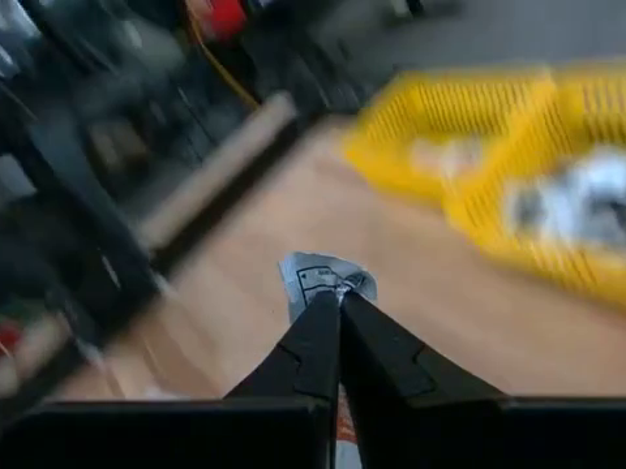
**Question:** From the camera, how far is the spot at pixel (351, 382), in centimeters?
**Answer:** about 8.6 centimeters

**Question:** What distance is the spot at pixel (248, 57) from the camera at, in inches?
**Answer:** about 109.3 inches

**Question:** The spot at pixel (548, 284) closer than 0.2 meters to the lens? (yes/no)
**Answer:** no

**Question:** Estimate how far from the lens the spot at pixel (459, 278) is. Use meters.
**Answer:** about 0.310 meters

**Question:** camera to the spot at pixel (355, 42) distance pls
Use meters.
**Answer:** about 3.392 meters

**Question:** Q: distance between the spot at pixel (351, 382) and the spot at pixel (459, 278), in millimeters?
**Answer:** about 244 millimeters

